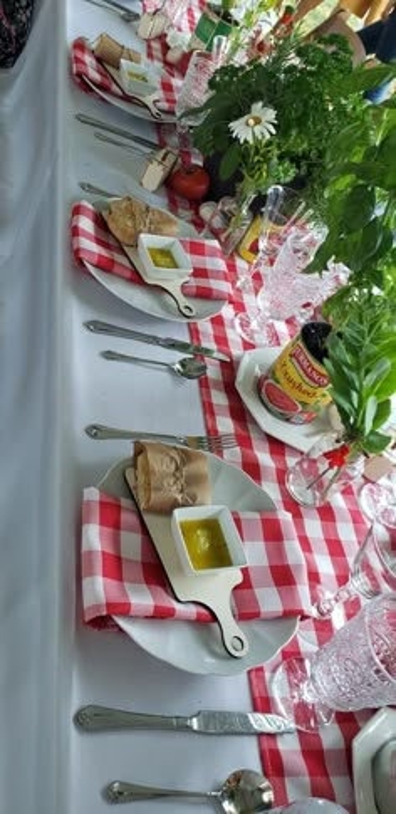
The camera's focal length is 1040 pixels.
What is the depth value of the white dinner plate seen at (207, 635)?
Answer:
110.6 centimetres or so.
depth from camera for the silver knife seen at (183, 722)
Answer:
The camera is 106.2 centimetres from the silver knife seen at (183, 722).
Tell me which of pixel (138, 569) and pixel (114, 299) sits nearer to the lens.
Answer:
pixel (138, 569)
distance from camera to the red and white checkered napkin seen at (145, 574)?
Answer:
Roughly 110.8 centimetres.
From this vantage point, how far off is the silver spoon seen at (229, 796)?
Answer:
About 103.5 centimetres from the camera.
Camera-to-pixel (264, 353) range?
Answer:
Pixel (264, 353) sits about 146.0 centimetres away.
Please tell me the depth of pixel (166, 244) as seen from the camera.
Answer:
I'd estimate 147.8 centimetres.
